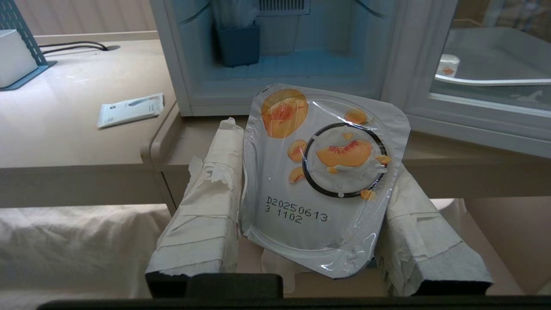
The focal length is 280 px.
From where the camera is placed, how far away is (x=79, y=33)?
0.976m

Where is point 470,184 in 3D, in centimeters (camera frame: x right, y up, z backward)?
(32.3, -4.8, -46.3)

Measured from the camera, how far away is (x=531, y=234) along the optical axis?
707 millimetres

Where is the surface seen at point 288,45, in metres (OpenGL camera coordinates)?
(0.028, 0.251, -0.638)

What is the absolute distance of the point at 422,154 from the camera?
43.1 cm

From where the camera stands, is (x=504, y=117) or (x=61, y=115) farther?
(x=61, y=115)

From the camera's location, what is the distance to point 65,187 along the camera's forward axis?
46.8 centimetres

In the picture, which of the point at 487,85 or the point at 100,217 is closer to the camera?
the point at 487,85

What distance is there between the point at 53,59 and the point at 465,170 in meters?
1.111

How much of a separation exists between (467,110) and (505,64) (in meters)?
0.433

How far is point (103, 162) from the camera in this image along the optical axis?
0.439m

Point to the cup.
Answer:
[323, 181]

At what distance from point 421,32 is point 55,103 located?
0.721 m

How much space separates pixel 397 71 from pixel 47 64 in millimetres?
927

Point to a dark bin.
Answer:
(237, 44)

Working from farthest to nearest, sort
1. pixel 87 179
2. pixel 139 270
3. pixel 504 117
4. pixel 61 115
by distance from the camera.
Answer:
pixel 139 270, pixel 61 115, pixel 87 179, pixel 504 117

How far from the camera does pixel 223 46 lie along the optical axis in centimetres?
54.7

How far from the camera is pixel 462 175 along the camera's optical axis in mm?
448

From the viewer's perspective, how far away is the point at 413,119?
17.02 inches
